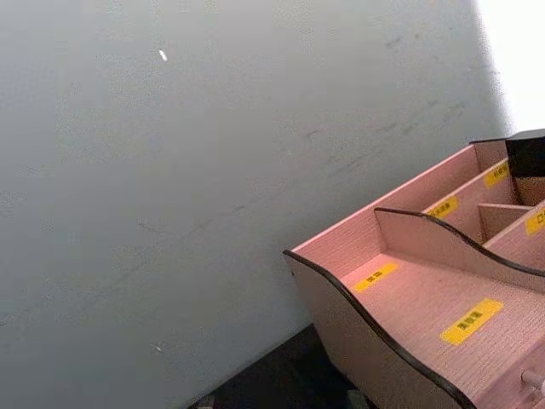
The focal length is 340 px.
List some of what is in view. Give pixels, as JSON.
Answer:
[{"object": "light wooden box", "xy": [415, 300]}]

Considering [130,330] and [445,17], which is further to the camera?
[445,17]

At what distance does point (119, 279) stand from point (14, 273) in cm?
9.4

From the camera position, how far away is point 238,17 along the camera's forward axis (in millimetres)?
350

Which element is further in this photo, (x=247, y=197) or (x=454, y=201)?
(x=247, y=197)

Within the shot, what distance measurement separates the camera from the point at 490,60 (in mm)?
476

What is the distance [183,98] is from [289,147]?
13.1 centimetres

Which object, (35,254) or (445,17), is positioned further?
(445,17)

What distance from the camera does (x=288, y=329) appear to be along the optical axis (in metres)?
0.44

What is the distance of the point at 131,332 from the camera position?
0.37 metres

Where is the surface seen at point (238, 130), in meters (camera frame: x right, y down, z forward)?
(-0.039, -0.076, 0.372)

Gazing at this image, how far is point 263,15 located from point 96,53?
0.17 meters

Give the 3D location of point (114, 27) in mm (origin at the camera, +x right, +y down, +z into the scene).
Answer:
(-150, -162, 313)

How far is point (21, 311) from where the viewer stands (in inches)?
13.04

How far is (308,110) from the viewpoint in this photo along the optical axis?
0.40m

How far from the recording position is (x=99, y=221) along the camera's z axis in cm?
34.0

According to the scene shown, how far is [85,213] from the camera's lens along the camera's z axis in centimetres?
33.5

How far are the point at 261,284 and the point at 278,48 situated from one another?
0.28 metres
